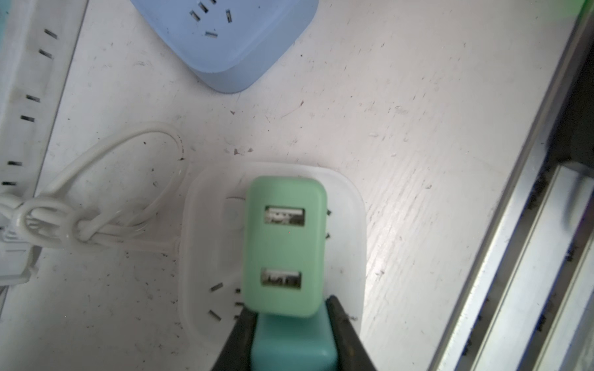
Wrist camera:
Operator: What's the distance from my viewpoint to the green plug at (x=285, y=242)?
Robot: 69 millimeters.
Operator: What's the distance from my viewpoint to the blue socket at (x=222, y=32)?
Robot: 119 millimeters.
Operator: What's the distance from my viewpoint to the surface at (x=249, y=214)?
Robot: 71 millimeters.
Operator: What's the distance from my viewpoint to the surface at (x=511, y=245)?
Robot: 138 millimeters.
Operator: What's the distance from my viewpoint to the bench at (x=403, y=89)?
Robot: 142 millimeters.
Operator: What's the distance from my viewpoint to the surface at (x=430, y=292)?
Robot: 140 millimeters.
